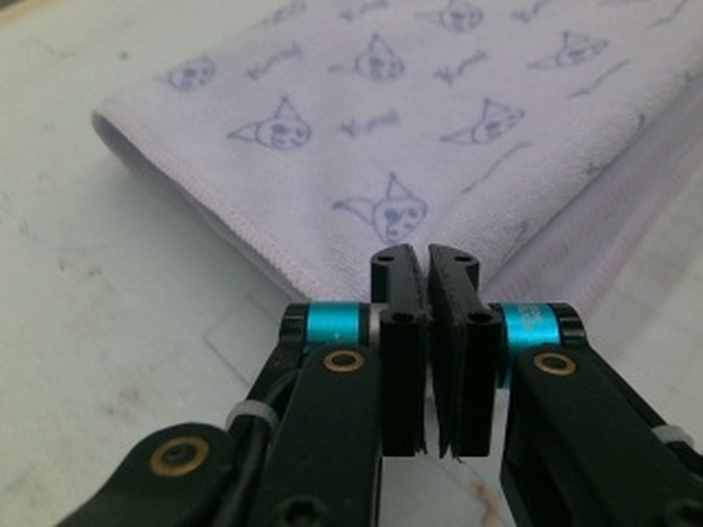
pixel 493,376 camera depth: 78 mm
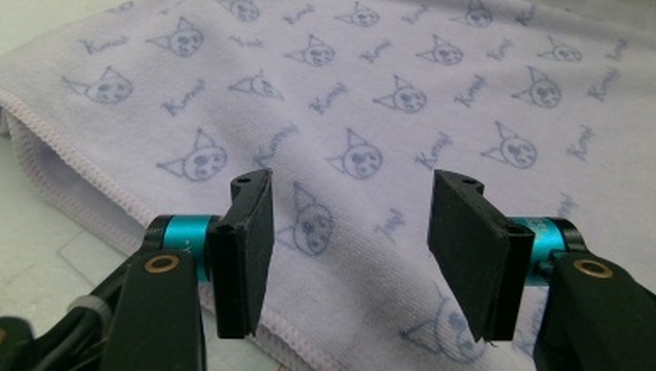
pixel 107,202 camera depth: 154 mm
